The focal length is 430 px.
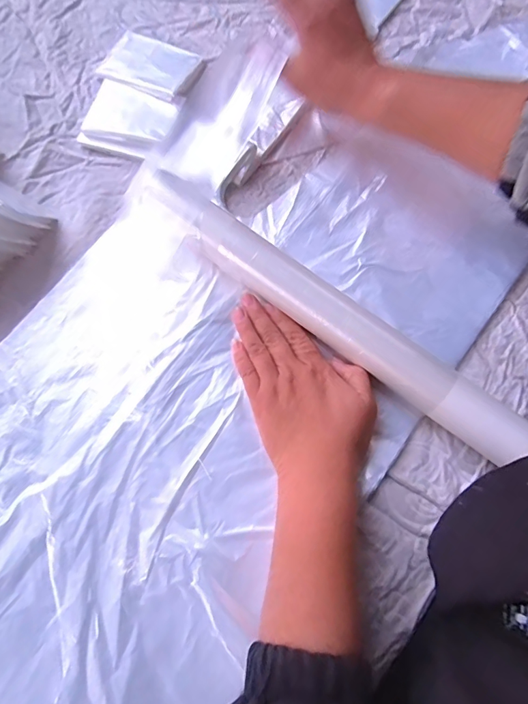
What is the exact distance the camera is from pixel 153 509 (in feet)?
1.053

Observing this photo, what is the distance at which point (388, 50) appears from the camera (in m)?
0.432

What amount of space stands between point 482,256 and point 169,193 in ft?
0.884

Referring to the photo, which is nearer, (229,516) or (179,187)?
(229,516)

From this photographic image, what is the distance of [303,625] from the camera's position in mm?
240

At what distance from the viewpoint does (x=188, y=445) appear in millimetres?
336

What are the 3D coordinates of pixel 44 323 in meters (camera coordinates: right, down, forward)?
(-0.183, -0.024, 0.361)

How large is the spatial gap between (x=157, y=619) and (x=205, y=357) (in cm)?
19.1

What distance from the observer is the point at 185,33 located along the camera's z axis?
444 mm

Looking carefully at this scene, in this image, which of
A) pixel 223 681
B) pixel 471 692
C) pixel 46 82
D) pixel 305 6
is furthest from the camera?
pixel 46 82

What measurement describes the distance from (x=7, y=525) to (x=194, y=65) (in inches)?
17.38

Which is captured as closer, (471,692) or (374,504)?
(471,692)

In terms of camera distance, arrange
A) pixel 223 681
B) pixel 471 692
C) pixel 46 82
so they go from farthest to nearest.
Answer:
pixel 46 82
pixel 223 681
pixel 471 692

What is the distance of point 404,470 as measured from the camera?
333 mm

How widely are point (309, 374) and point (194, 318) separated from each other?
10.6 centimetres

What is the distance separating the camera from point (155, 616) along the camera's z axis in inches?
11.94

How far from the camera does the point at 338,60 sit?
0.347m

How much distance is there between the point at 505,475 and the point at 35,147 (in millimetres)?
461

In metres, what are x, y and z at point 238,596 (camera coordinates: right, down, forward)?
(-0.018, 0.173, 0.305)

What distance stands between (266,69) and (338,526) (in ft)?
1.200

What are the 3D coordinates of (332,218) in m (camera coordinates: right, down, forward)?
(0.060, -0.118, 0.381)

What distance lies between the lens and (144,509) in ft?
1.053
